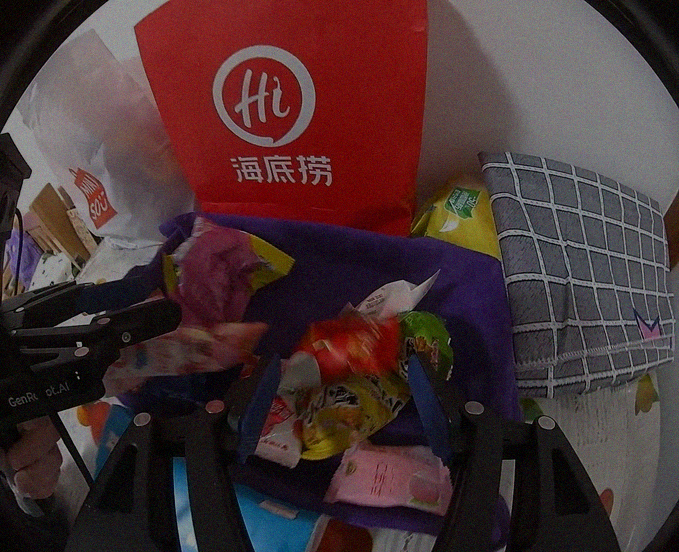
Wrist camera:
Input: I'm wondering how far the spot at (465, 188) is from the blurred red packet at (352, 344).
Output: 197mm
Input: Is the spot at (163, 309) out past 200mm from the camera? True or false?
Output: false
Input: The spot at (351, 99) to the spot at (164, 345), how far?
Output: 192mm
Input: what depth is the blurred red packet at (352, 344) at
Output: 135mm
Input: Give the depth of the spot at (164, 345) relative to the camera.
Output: 126mm
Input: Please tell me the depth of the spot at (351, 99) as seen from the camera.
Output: 136mm
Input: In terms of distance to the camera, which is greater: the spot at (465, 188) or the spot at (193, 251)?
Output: the spot at (465, 188)
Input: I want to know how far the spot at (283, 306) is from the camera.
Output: 218mm
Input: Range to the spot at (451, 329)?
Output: 194mm
